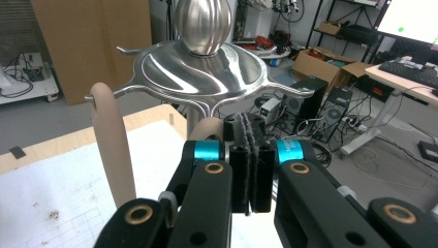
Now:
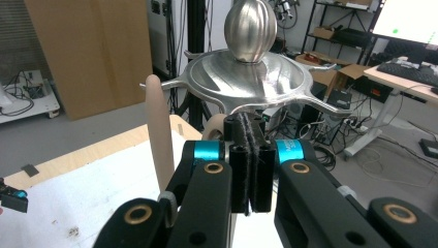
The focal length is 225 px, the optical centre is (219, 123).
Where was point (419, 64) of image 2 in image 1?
[423, 65]
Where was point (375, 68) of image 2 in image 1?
[377, 67]
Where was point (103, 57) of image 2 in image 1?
[103, 42]
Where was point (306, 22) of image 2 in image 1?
[312, 16]
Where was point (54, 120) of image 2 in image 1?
[52, 104]
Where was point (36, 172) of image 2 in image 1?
[23, 154]
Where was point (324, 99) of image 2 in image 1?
[324, 96]
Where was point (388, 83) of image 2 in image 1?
[389, 82]
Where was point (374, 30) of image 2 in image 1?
[379, 27]
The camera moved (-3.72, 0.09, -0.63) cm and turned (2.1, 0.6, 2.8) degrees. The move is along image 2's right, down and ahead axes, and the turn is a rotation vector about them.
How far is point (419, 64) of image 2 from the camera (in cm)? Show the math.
Match in image 1: (423, 65)
Lens distortion: small
Without the rotation = (423, 65) rotated by (-2.1, -0.6, -2.8) degrees = (414, 65)
Parallax in x = 414 - 419 = -5 px, too small to triangulate
Depth ≈ 136.6 cm
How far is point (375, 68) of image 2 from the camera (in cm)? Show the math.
Match in image 1: (377, 67)
Lens distortion: small
Without the rotation = (377, 67) rotated by (-2.1, -0.6, -2.8) degrees = (369, 69)
Parallax in x = 369 - 375 = -6 px, too small to triangulate
Depth ≈ 133.6 cm
